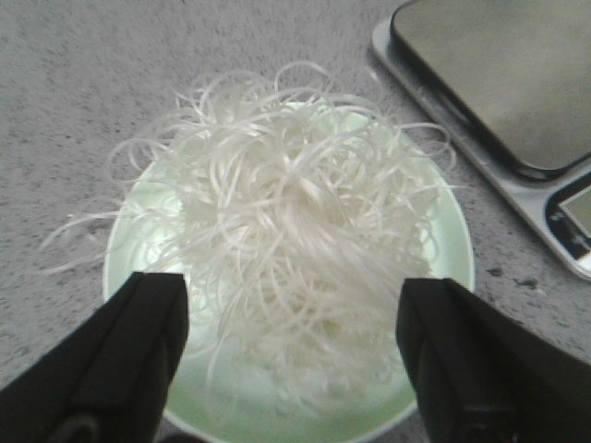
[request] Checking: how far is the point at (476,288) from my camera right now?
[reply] 0.238 m
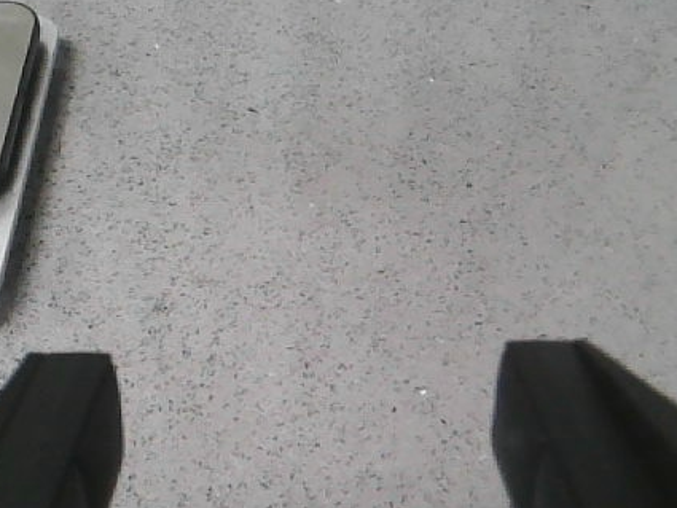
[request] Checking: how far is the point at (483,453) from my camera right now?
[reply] 0.333 m
